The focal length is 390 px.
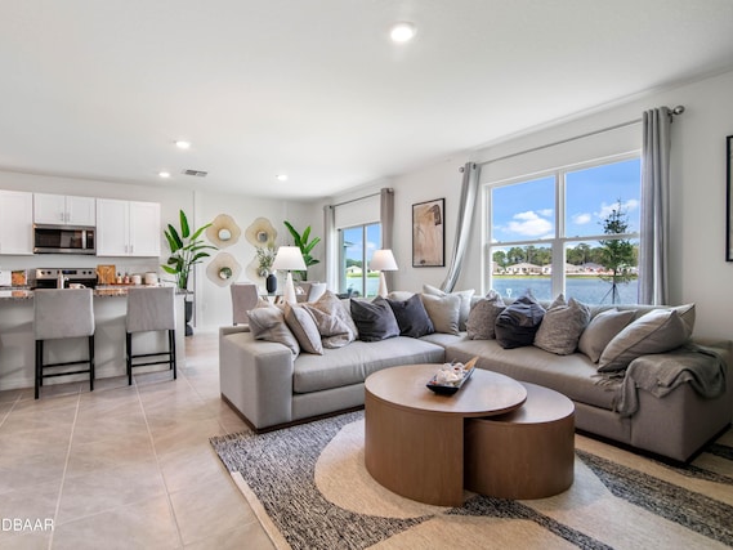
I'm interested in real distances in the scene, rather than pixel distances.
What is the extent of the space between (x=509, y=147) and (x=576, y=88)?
4.16 ft

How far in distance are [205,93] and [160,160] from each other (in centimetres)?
242

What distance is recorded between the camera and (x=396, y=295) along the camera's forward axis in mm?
4364

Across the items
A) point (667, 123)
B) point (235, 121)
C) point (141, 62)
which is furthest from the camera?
point (235, 121)

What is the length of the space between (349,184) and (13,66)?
4.61m

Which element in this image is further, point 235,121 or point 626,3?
point 235,121

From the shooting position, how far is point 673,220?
3.18m

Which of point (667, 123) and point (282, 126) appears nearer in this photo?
point (667, 123)

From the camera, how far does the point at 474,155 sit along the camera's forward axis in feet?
15.7

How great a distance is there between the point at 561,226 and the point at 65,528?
175 inches

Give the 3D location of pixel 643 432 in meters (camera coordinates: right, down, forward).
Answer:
(1.65, 0.94, 2.33)

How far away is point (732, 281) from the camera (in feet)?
9.51

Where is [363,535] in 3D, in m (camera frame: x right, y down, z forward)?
(-0.01, 1.11, 1.66)

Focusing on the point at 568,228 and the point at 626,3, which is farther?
the point at 568,228

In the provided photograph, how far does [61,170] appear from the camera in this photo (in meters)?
5.58

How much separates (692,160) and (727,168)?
9.4 inches

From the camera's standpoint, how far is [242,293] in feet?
19.6

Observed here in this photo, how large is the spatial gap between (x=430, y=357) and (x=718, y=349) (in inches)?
78.5

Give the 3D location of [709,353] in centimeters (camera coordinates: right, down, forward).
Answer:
(221, 51, 253)

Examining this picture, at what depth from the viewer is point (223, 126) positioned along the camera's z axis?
155 inches

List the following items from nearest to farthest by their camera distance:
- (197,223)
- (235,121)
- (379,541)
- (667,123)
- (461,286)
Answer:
1. (379,541)
2. (667,123)
3. (235,121)
4. (461,286)
5. (197,223)

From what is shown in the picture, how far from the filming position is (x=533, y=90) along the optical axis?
3.21 m

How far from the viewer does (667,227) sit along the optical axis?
10.4 feet
